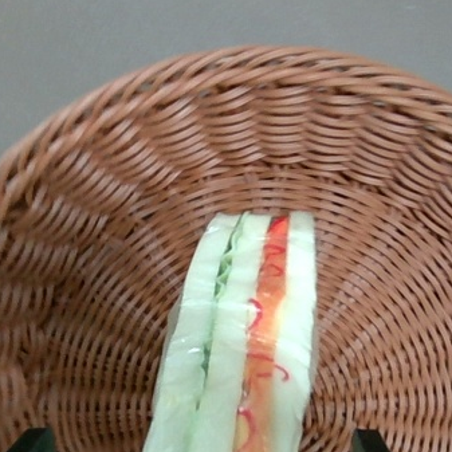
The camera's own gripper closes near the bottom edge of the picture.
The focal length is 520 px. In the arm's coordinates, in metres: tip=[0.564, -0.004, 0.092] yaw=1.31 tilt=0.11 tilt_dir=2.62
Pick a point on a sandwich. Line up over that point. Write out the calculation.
Sandwich: pixel (236, 399)
Spot straight below the gripper: (207, 439)
Error right in the image: about 0.009 m
Error up in the image: about 0.014 m
Image right, in the arm's axes = (cos(yaw), sin(yaw)) = (cos(1.31), sin(1.31)) = (0.258, 0.966)
Image up, in the arm's axes = (-sin(yaw), cos(yaw)) = (-0.966, 0.258)
Move = error right * image right + error up * image up = 0.009 * (0.258, 0.966) + 0.014 * (-0.966, 0.258) = (-0.011, 0.012) m
Target = tip + move = (0.564, -0.004) + (-0.011, 0.012) = (0.553, 0.008) m
Length of the move = sqrt((-0.011)^2 + 0.012^2) = 0.016 m
Lined up before moving (within 0.02 m)? 0.016 < 0.02, so yes
